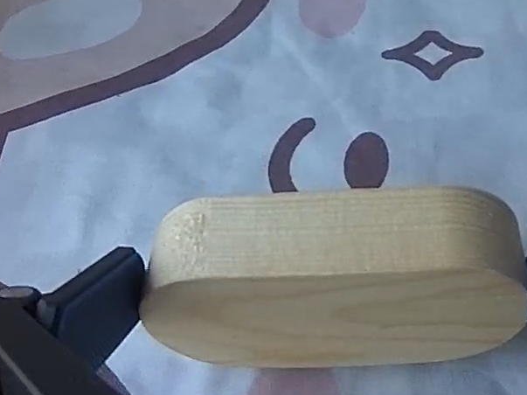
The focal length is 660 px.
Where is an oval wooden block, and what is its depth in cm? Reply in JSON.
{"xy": [357, 277], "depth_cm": 12.6}
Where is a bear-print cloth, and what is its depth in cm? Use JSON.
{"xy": [85, 52], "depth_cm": 25.0}
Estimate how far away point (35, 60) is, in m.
0.25
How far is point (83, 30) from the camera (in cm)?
25.9
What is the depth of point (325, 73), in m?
0.24
